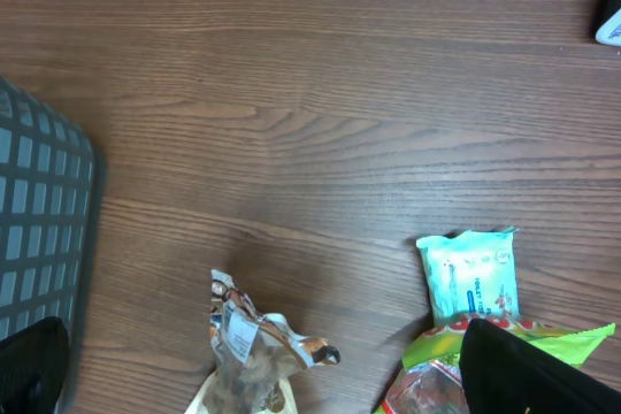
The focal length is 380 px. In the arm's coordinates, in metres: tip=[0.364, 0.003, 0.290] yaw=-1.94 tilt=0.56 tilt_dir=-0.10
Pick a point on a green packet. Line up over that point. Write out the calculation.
Green packet: pixel (568, 344)
Going straight down, the gripper lands at: (304, 265)
Offset right in the image ≈ 0.194 m
Offset up in the image ≈ -0.047 m
Image right, in the arm's axes = (cos(yaw), sin(yaw)) = (cos(-1.94), sin(-1.94)) = (-0.361, -0.933)
Image up, in the arm's axes = (-sin(yaw), cos(yaw)) = (0.933, -0.361)
Move = offset right · image right + offset up · image up = 0.194 · (-0.361, -0.933) + (-0.047) · (0.933, -0.361) = (-0.114, -0.164) m
New position = tip + move = (0.364, 0.003) + (-0.114, -0.164) = (0.250, -0.161) m
Distance to move = √((-0.114)² + (-0.164)²) = 0.200 m
Lined up before moving (within 0.02 m)? 0.200 ≥ 0.02, so no
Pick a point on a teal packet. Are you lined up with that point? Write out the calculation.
Teal packet: pixel (468, 259)
Going straight down, the gripper lands at: (304, 265)
Offset right in the image ≈ 0.144 m
Offset up in the image ≈ 0.011 m
Image right, in the arm's axes = (cos(yaw), sin(yaw)) = (cos(-1.94), sin(-1.94)) = (-0.361, -0.933)
Image up, in the arm's axes = (-sin(yaw), cos(yaw)) = (0.933, -0.361)
Move = offset right · image right + offset up · image up = 0.144 · (-0.361, -0.933) + 0.011 · (0.933, -0.361) = (-0.042, -0.138) m
New position = tip + move = (0.364, 0.003) + (-0.042, -0.138) = (0.322, -0.135) m
Distance to move = √((-0.042)² + (-0.138)²) = 0.144 m
Lined up (within 0.02 m)? 0.144 ≥ 0.02, so no
